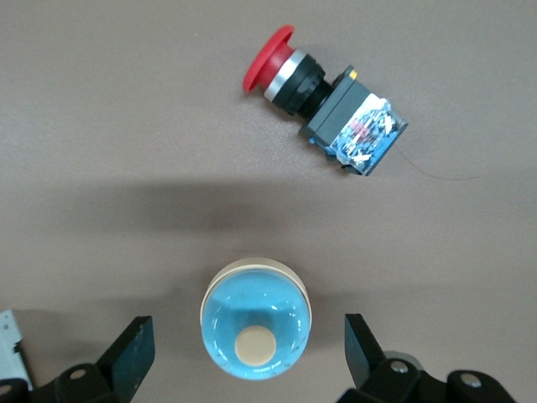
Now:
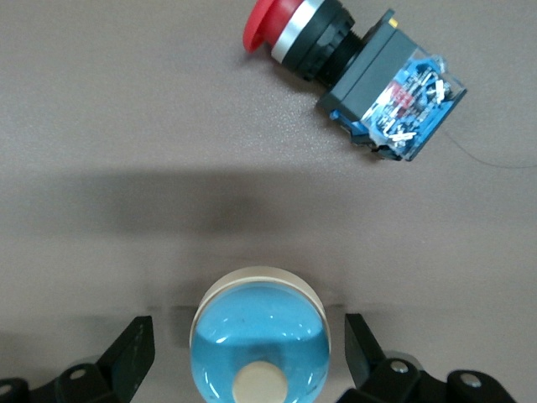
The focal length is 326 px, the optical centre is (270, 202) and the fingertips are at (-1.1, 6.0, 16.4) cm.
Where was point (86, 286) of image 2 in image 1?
[117, 274]
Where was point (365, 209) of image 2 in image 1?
[338, 212]
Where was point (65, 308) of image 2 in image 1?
[99, 292]
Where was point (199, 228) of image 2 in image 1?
[207, 227]
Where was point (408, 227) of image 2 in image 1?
[372, 226]
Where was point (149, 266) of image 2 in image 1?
[168, 258]
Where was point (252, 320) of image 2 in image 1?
[249, 297]
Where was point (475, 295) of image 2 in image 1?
[426, 280]
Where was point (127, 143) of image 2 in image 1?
[151, 161]
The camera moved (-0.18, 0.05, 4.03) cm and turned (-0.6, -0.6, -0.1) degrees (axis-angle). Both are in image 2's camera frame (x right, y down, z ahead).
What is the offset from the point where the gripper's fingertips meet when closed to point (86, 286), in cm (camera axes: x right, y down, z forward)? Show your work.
Match in image 1: (117, 274)
Lens distortion: small
Without the rotation = (117, 274) rotated by (0.6, 0.6, 0.1) degrees = (121, 270)
Parallax in x = 121 − 86 = 35 px
Pixels from centre = 121 − 270 = -149 px
Depth = (focal length × move right − pixels from centre × move ahead) / parallax = (326 × (-0.18) − (-149) × 4.03) / 35 = (-58.68 − (-600.47)) / 35 = 541.79 / 35 = 15.5 cm
Right of the camera = (x − centre x) × depth / focal length = (86 − 270) × 15.5 / 326 = -8.7 cm
Down from the camera = (y − centre y) × depth / focal length = (286 − 202) × 15.5 / 326 = 4.0 cm
Offset = (right, down, depth) − fingertips = (-8.7, 4.0, 15.5) − (-1.1, 6.0, 16.4) = (-7.6, -2.0, -0.9) cm
Between the fingers? no
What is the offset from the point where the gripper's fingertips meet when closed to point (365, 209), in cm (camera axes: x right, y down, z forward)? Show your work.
Match in image 1: (338, 212)
Lens distortion: small
Without the rotation = (338, 212) rotated by (0.6, 0.6, 0.1) degrees = (342, 209)
Parallax in x = 342 − 365 = -23 px
Pixels from centre = 342 − 270 = 72 px
Depth = (focal length × move right − pixels from centre × move ahead) / parallax = (326 × (-0.18) − 72 × 4.03) / (-23) = (-58.68 − 290.16) / (-23) = -348.84 / (-23) = 15.2 cm
Right of the camera = (x − centre x) × depth / focal length = (365 − 270) × 15.2 / 326 = 4.4 cm
Down from the camera = (y − centre y) × depth / focal length = (209 − 202) × 15.2 / 326 = 0.3 cm
Offset = (right, down, depth) − fingertips = (4.4, 0.3, 15.2) − (-1.1, 6.0, 16.4) = (5.5, -5.7, -1.2) cm
Between the fingers? no
